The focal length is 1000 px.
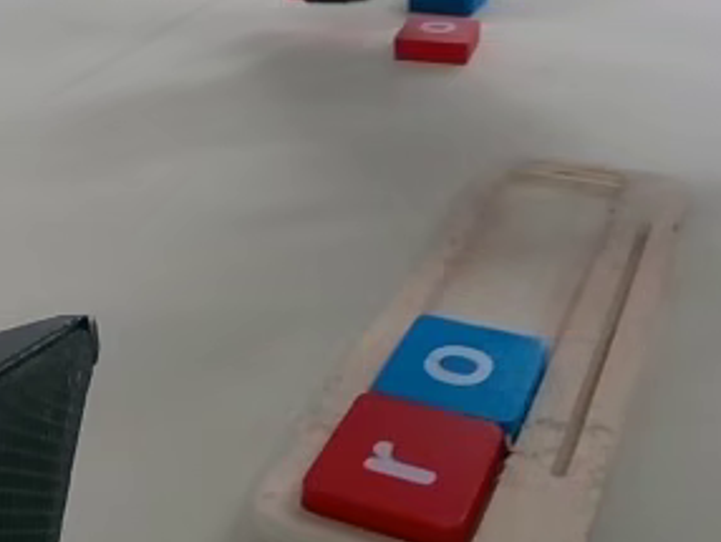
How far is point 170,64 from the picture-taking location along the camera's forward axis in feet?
1.30

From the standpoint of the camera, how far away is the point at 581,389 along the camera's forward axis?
198 mm

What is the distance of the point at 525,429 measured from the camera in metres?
0.19

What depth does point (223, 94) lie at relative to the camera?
36.6cm

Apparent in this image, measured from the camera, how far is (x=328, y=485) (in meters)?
0.17

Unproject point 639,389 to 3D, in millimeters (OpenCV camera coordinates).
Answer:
(58, 25, 206)

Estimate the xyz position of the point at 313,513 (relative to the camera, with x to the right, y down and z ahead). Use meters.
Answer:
(-0.008, 0.042, 0.170)

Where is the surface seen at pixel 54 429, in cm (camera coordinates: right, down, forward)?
(-2.7, 1.4, 8.8)

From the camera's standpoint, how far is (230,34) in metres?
0.43

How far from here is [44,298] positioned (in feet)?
0.81

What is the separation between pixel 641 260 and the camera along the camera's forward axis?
24.2 cm

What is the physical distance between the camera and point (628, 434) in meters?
0.19
